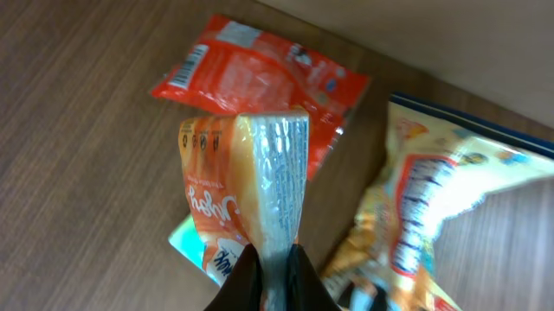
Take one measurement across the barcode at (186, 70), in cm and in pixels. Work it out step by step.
Real span ≈ 4.2 cm
Endpoints: (177, 85), (204, 45)
Span in the image = √((204 - 177)² + (85 - 45)²) = 48 px
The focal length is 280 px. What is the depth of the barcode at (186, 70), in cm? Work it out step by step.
Distance from the camera = focal length × real span / span in the image = 280 × 4.2 / 48 = 24.5 cm
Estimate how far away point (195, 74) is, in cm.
23.2
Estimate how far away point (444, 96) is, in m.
0.299
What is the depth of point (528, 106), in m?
0.290
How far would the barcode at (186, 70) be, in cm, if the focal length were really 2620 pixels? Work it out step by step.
Distance from the camera = focal length × real span / span in the image = 2620 × 4.2 / 48 = 229.2 cm
